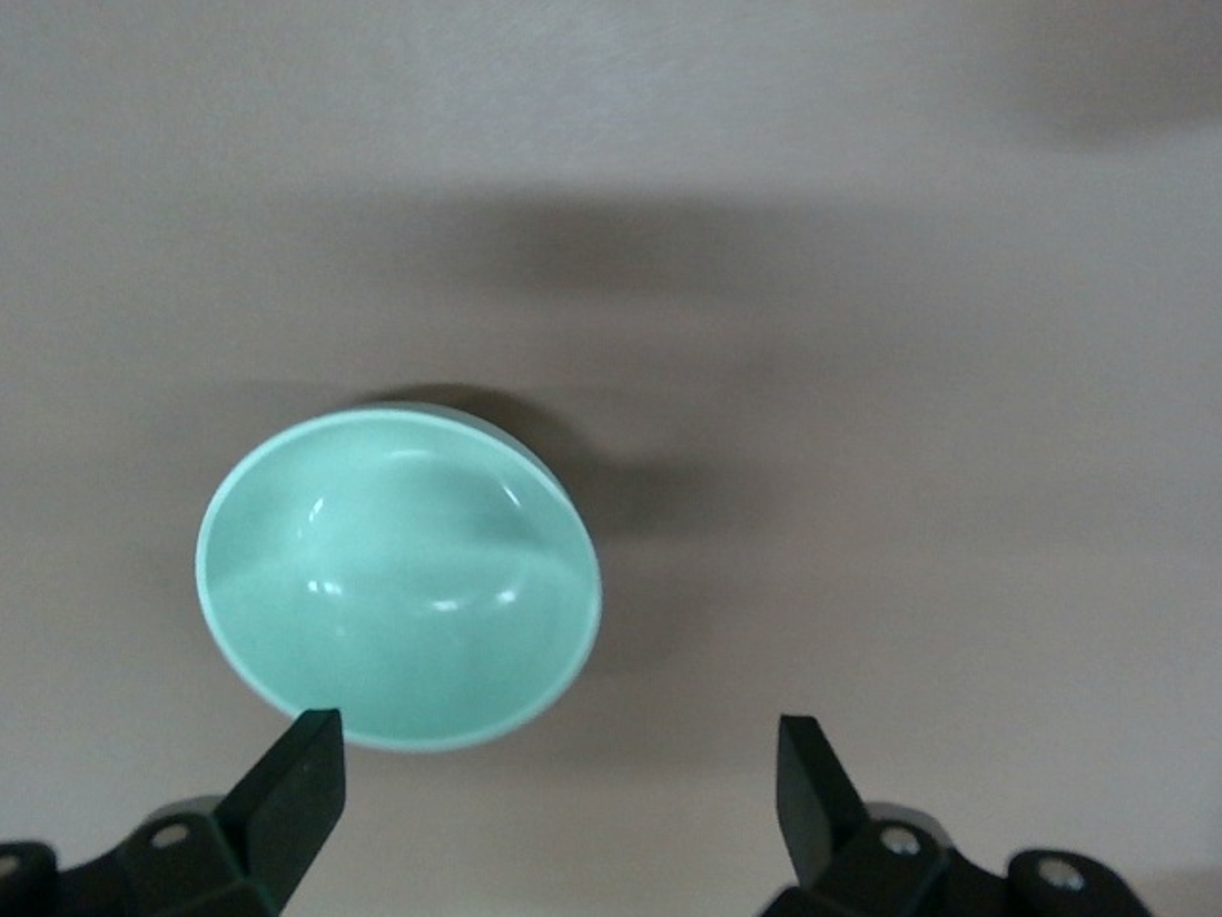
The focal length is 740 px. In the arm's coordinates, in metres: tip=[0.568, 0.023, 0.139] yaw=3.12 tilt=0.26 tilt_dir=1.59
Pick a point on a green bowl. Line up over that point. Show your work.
Green bowl: at (398, 583)
Where the gripper would land: (578, 522)
Gap right in the image: about -0.074 m
Gap up in the image: about -0.038 m
Image right, in the arm's axes = (cos(yaw), sin(yaw)) = (cos(3.12), sin(3.12)) = (-1.000, 0.022)
Image up, in the arm's axes = (-sin(yaw), cos(yaw)) = (-0.022, -1.000)
Move = gap right * image right + gap up * image up = -0.074 * (-1.000, 0.022) + (-0.038) * (-0.022, -1.000) = (0.075, 0.036) m
Goal = tip + move = (0.568, 0.023) + (0.075, 0.036) = (0.643, 0.059) m
Length of the move = sqrt(0.075^2 + 0.036^2) = 0.083 m
Already lined up (within 0.02 m)? 0.083 >= 0.02, so no
